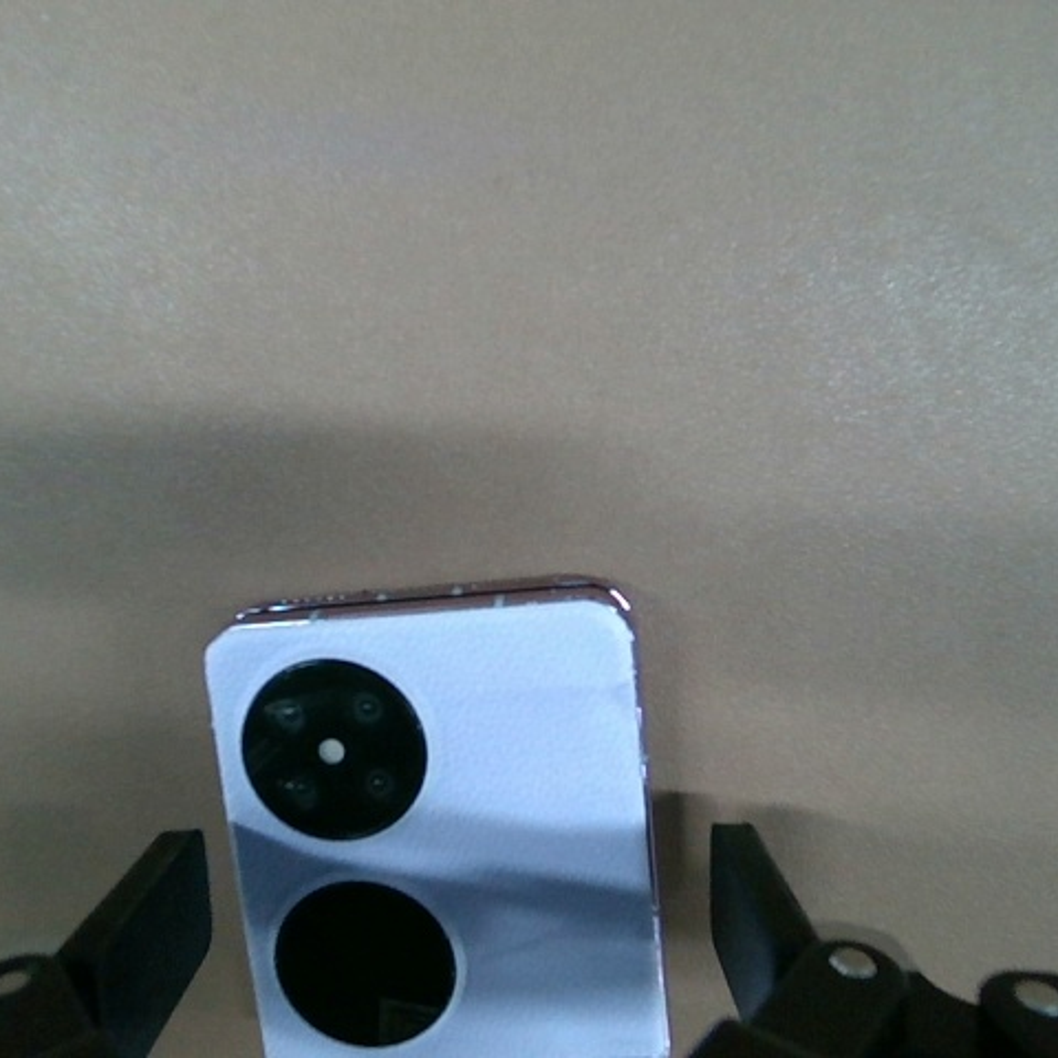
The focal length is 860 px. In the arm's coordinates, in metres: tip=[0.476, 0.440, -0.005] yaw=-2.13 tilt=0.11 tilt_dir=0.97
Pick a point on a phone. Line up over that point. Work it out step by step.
Phone: at (435, 814)
Where the gripper would land: (460, 842)
Offset right in the picture ≈ 0.000 m
Offset up in the picture ≈ 0.017 m
Picture right, in the arm's axes = (cos(yaw), sin(yaw)) = (cos(-2.13), sin(-2.13)) = (-0.531, -0.848)
Picture up, in the arm's axes = (-sin(yaw), cos(yaw)) = (0.848, -0.531)
Move = offset right · picture right + offset up · picture up = 0.000 · (-0.531, -0.848) + 0.017 · (0.848, -0.531) = (0.014, -0.009) m
New position = tip + move = (0.476, 0.440) + (0.014, -0.009) = (0.490, 0.431) m
Distance to move = √(0.014² + (-0.009)²) = 0.017 m
Lined up to begin with (within 0.02 m)? 0.017 < 0.02, so yes
